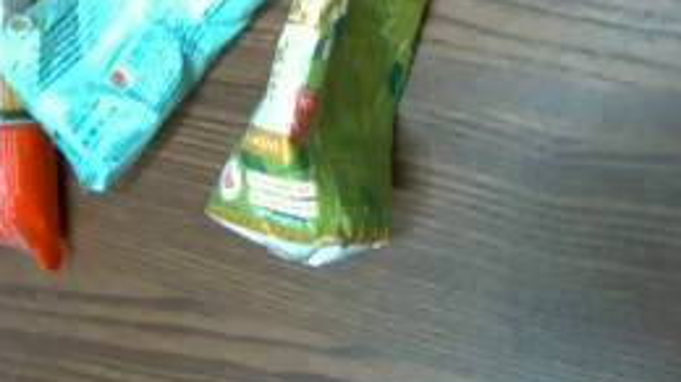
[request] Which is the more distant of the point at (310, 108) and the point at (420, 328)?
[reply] In terms of distance to the camera, between the point at (310, 108) and the point at (420, 328) the larger belongs to the point at (420, 328).
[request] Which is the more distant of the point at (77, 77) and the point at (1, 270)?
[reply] In terms of distance to the camera, between the point at (77, 77) and the point at (1, 270) the larger belongs to the point at (1, 270).
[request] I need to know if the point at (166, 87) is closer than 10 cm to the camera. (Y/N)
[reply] N
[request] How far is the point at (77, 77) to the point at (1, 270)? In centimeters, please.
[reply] Between the point at (77, 77) and the point at (1, 270), the distance is 12.2 cm.
